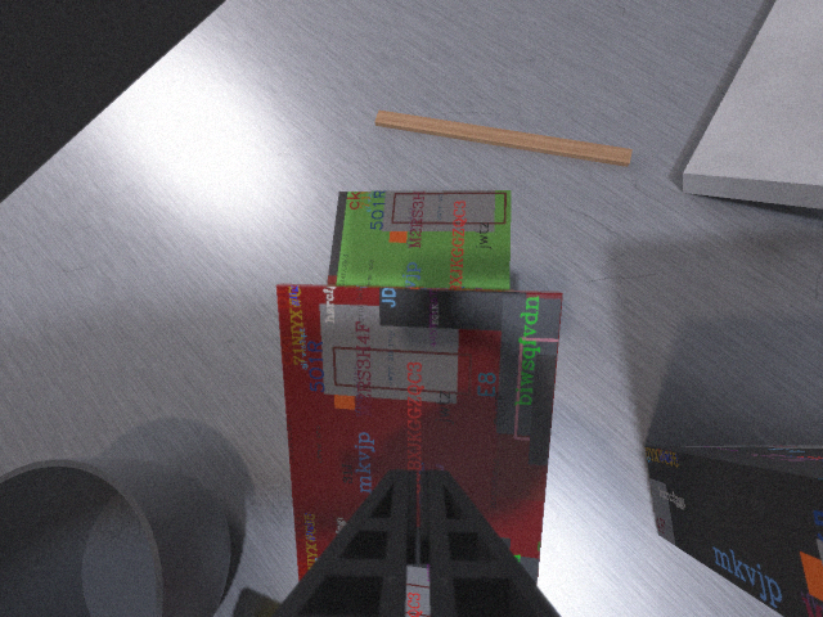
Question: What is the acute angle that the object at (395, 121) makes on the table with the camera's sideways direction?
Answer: 17 degrees

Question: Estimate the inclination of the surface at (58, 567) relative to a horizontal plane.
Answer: 69 degrees

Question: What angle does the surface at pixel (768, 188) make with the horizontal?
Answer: 90 degrees

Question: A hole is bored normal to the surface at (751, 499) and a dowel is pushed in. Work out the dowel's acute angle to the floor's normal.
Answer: 90 degrees

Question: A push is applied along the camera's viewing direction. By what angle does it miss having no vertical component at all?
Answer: 73 degrees

